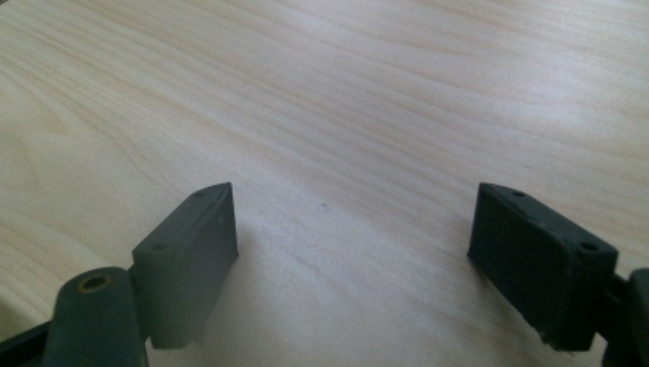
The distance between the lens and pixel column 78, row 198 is 114mm.
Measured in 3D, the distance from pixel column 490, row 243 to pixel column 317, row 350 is 53mm.
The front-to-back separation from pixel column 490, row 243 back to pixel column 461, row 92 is 55mm.
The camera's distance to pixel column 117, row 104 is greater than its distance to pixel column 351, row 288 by 37mm.
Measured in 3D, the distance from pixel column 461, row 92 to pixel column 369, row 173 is 56mm.
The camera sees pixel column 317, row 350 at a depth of 90mm.
